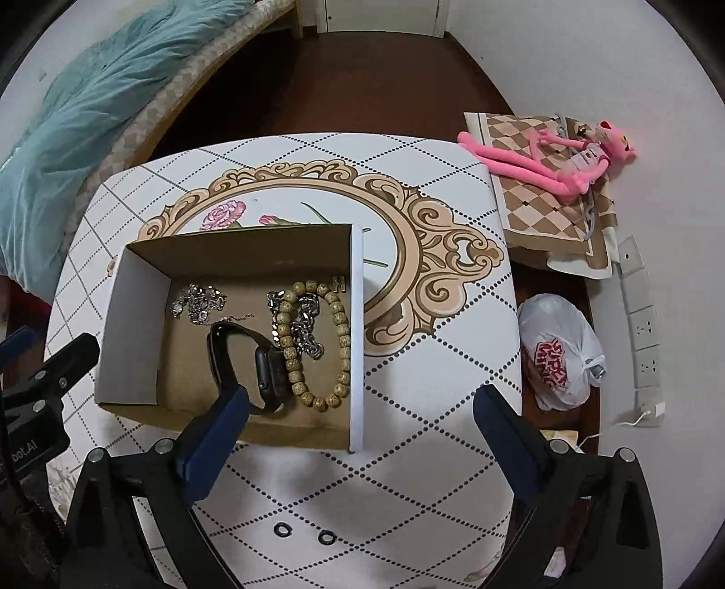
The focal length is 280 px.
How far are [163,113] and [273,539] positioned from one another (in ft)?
2.489

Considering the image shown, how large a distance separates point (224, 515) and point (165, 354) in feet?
0.482

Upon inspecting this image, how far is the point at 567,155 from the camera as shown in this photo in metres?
0.518

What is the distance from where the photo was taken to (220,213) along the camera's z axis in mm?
241

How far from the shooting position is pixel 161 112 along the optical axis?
38.3cm

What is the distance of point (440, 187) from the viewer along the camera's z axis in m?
0.249

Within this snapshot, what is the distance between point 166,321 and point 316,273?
14.4cm

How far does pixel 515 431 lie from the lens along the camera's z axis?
75 millimetres

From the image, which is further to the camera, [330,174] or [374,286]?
[330,174]

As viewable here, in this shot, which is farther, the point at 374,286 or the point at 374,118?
the point at 374,118

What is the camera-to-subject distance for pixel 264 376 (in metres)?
0.165

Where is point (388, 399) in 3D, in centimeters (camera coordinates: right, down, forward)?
(2.0, 6.6, 19.3)

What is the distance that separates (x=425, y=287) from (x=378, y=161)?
14.4 centimetres

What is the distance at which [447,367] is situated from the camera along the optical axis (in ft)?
0.654

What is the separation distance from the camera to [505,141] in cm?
57.3

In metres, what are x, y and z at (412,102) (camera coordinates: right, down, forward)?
(0.222, -0.886, 0.956)

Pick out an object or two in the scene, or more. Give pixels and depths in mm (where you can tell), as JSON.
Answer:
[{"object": "white plastic bag", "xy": [559, 354], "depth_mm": 464}, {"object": "open cardboard box", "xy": [357, 317], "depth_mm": 136}, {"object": "thick silver chain", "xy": [306, 334]}, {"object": "wooden bead bracelet", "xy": [335, 317]}, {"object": "black smartwatch", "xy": [267, 372], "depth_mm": 165}, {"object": "pink plush toy", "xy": [544, 154], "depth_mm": 563}]

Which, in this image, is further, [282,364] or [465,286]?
[465,286]
